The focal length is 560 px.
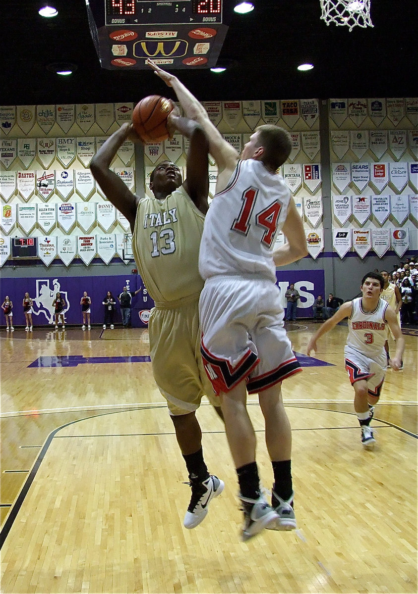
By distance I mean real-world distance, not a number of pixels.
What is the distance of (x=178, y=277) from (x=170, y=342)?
350mm

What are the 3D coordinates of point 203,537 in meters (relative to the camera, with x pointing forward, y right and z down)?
(3.34, -0.03, 1.45)

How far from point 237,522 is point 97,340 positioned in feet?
40.2

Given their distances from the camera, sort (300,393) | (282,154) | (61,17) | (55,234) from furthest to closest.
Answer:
(55,234) > (61,17) > (300,393) > (282,154)

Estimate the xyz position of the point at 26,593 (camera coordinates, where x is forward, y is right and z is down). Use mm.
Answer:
(2697, -888, 1443)

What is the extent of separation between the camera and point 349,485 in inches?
161

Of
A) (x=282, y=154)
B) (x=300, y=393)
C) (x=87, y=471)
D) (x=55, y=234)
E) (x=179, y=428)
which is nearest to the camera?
(x=282, y=154)

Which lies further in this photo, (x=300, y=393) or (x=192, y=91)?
(x=192, y=91)

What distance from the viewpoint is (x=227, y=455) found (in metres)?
4.81

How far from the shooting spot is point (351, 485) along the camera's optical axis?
4090 mm

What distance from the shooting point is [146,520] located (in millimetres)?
3527

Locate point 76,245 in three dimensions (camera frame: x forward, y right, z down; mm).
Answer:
(20281, -4849, -1873)

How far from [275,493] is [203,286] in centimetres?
108

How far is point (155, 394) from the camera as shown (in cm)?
756

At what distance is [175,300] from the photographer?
2982 mm

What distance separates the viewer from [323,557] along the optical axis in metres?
3.03

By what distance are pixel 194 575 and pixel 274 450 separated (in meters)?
0.89

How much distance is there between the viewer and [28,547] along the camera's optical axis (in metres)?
3.18

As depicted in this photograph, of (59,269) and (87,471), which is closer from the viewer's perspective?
(87,471)

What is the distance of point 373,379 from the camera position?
5309 millimetres

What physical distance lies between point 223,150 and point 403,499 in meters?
2.65

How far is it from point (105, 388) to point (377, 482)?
4773mm

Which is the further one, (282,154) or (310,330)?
(310,330)
